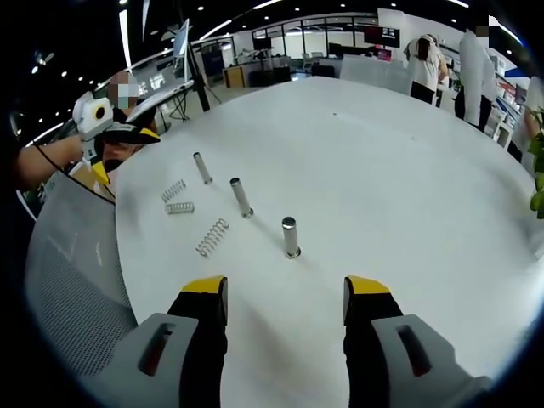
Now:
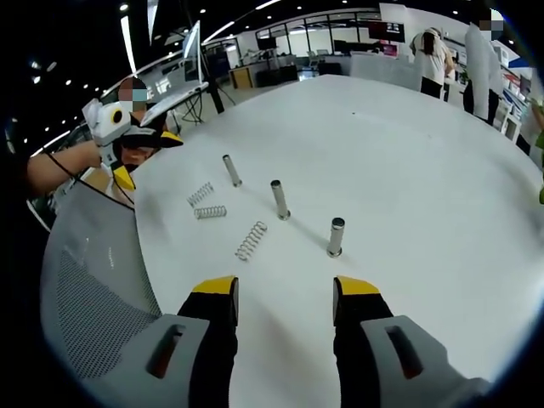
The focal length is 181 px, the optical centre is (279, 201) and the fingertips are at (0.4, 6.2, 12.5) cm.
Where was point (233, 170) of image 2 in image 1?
[203, 168]
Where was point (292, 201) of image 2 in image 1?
[257, 199]
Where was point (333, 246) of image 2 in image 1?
[290, 246]
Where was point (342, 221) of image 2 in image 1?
[292, 220]
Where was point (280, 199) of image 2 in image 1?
[241, 197]
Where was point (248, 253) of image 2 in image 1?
[208, 249]
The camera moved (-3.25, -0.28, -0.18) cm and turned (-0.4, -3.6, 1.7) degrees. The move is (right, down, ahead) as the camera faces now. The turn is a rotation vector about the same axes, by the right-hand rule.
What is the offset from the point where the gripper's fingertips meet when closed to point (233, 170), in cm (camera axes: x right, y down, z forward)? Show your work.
Same point in image 1: (203, 168)
Lens distortion: too large to triangulate
Depth by eye ≈ 27.9 cm
Right of the camera ≈ -7.3 cm
Down from the camera ≈ -4.9 cm
Offset = (right, down, depth) - fingertips = (-7.3, -4.9, 27.9) - (0.4, 6.2, 12.5) = (-7.7, -11.1, 15.4) cm
Between the fingers? no
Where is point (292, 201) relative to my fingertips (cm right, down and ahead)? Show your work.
Same point in image 1: (257, 199)
Lens distortion: small
Corrected for the turn = (257, 199) rotated by (0.4, 3.6, -1.7) degrees = (268, 198)
Shift in x = 268 - 292 = -24 px
Pixels from centre = 268 - 279 = -11 px
Depth = (focal length × move right - pixels from centre × move ahead) / shift = (181 × (-3.25) - (-11) × (-0.18)) / (-24) = (-588.25 - 1.98) / (-24) = -590.23 / (-24) = 24.6 cm
Right of the camera = (x - centre x) × depth / focal length = (292 - 279) × 24.6 / 181 = 1.8 cm
Down from the camera = (y - centre y) × depth / focal length = (201 - 201) × 24.6 / 181 = 0.0 cm
Offset = (right, down, depth) - fingertips = (1.8, 0.0, 24.6) - (0.4, 6.2, 12.5) = (1.4, -6.2, 12.1) cm
Between the fingers? no
